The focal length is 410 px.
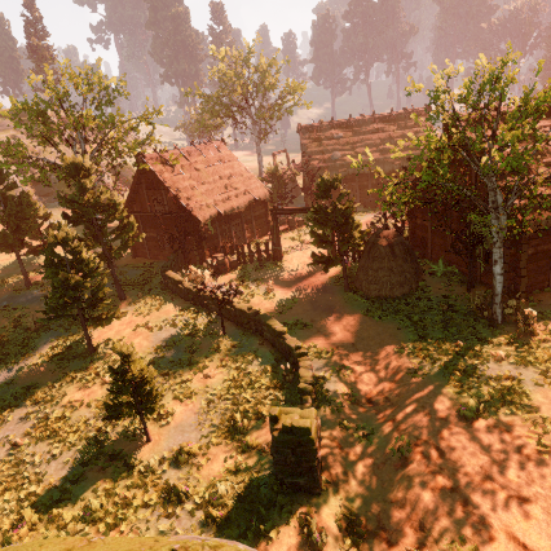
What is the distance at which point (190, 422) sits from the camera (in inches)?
564

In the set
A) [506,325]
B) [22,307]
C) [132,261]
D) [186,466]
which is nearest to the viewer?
[186,466]

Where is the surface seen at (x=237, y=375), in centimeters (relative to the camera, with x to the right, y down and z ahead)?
(-152, 391, 1640)

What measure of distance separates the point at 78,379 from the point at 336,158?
2969cm

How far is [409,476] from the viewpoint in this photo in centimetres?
1129

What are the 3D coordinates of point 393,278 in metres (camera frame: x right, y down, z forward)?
(5.81, 0.13, 20.58)

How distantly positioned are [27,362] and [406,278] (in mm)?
18950

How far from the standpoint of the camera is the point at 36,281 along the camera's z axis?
30.7 meters

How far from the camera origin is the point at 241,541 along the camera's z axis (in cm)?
1001

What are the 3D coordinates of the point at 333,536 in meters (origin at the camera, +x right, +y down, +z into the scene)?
(1.32, 6.04, 9.89)

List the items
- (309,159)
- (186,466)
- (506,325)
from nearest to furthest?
(186,466)
(506,325)
(309,159)

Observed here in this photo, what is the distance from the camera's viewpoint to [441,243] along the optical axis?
900 inches

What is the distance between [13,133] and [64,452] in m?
55.5

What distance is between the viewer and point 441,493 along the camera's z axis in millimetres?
10637

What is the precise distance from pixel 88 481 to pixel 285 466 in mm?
6224

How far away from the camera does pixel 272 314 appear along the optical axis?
2105cm

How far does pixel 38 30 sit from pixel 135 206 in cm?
5268

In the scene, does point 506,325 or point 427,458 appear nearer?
point 427,458

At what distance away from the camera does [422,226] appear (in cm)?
2431

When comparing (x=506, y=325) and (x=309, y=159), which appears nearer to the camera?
(x=506, y=325)

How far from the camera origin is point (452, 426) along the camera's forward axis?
1263cm

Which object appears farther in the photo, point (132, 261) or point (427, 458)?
point (132, 261)

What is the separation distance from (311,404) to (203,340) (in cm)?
837
